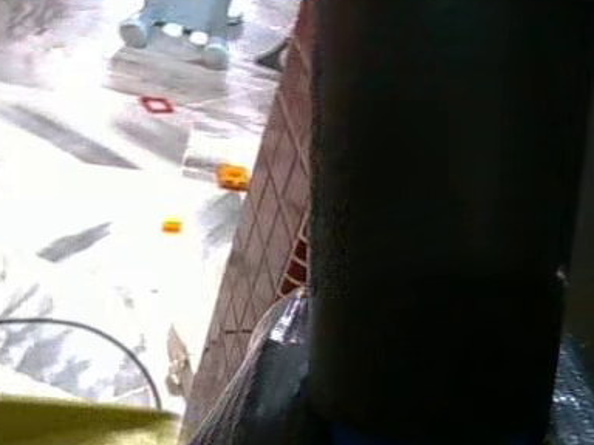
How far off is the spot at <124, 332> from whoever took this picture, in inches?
41.6 in
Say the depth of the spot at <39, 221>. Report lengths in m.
1.222 m
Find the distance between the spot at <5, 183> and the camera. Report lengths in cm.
128.7 cm
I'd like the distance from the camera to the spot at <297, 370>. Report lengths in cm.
6.6 cm
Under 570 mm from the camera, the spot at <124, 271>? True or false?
false
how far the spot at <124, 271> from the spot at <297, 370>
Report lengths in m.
1.153 m
